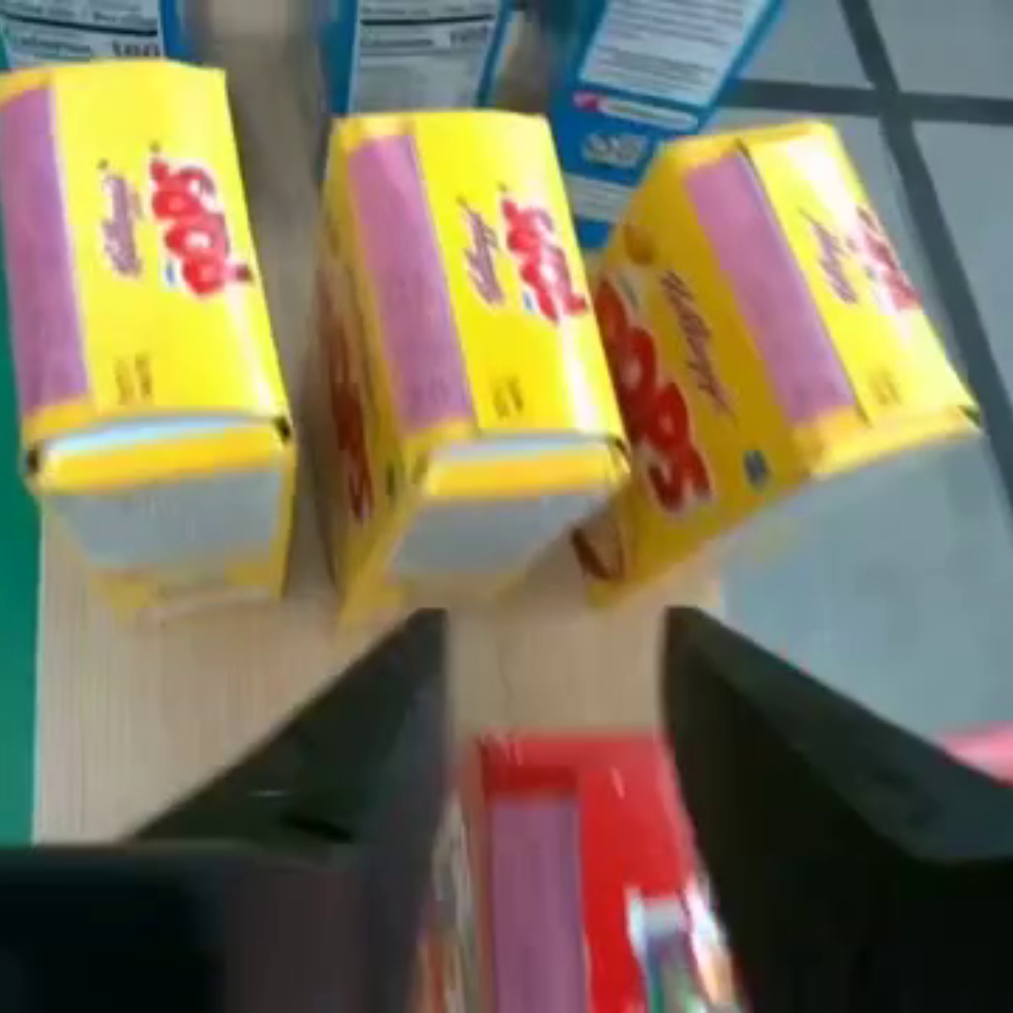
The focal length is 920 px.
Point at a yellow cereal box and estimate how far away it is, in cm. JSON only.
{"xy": [786, 381], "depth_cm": 16.6}
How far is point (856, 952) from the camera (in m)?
0.063
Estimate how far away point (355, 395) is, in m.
0.177
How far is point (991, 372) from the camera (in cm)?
160.8
